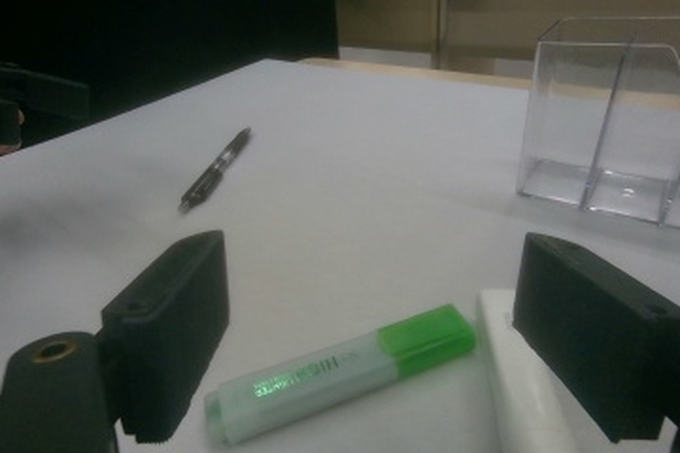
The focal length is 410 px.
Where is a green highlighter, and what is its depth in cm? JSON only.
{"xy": [263, 401], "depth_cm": 16.6}
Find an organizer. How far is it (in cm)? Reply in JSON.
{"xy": [628, 155], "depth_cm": 23.7}
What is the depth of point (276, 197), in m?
0.326
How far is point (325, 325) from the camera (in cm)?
21.5
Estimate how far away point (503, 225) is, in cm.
26.2
